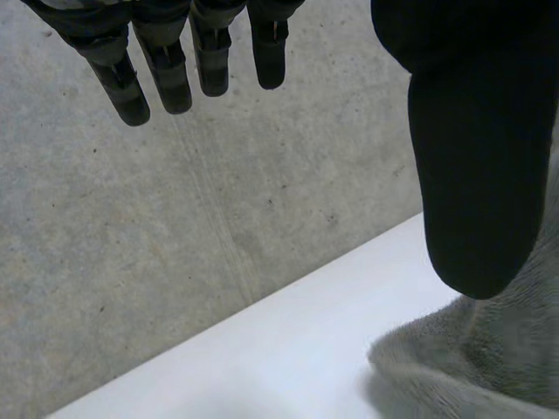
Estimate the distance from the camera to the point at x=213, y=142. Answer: 22.6 inches
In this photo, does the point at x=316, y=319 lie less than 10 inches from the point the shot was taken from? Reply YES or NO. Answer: NO
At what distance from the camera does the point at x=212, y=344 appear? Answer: 19.2 inches
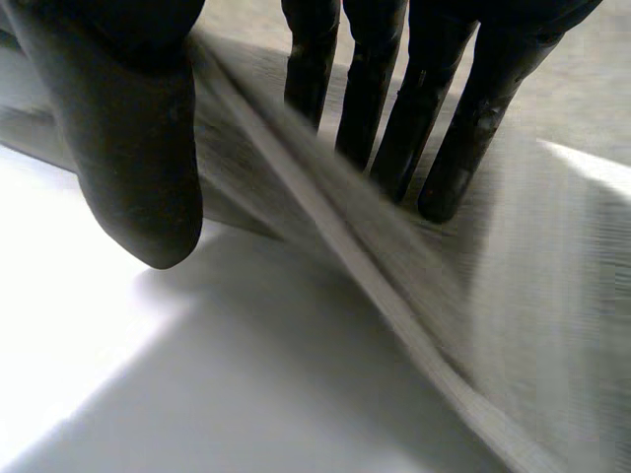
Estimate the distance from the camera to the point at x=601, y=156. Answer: 21.2 inches
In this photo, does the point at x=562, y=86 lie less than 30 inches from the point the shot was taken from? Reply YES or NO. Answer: YES
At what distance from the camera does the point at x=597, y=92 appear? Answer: 20.2 inches
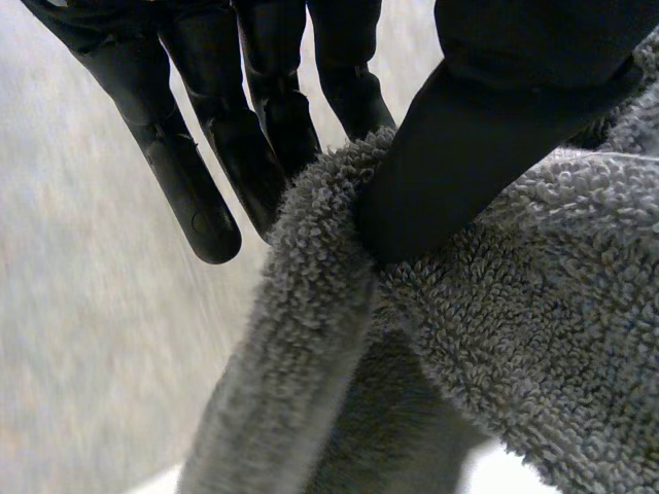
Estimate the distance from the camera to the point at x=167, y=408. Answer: 25.1 inches
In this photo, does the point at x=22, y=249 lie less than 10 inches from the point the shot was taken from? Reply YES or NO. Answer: NO
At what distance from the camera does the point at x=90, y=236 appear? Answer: 24.4 inches
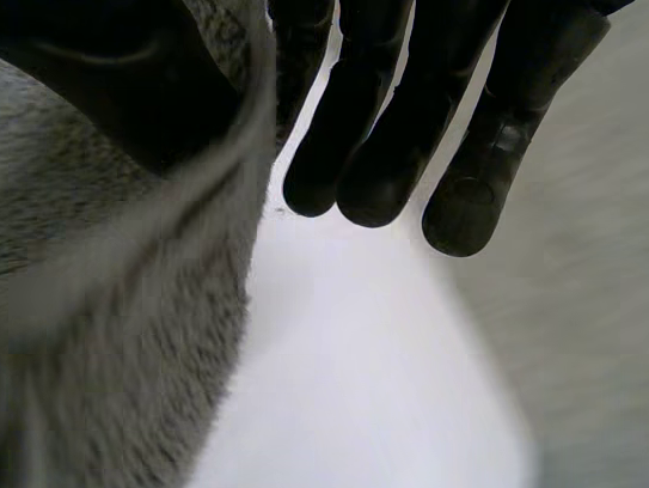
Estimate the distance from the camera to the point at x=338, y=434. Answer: 14.9 inches
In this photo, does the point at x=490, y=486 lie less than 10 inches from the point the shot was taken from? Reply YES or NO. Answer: NO
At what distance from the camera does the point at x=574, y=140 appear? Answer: 20.7 inches
